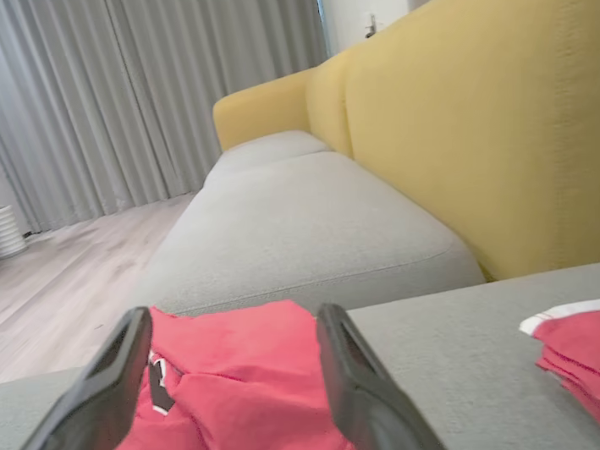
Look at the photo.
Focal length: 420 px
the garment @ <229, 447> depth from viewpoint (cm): 19
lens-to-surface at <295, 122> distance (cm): 274
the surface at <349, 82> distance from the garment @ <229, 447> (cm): 138
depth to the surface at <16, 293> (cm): 195
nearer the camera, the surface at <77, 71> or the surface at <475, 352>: surface at <475, 352>
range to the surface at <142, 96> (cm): 340
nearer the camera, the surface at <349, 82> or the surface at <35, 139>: surface at <349, 82>
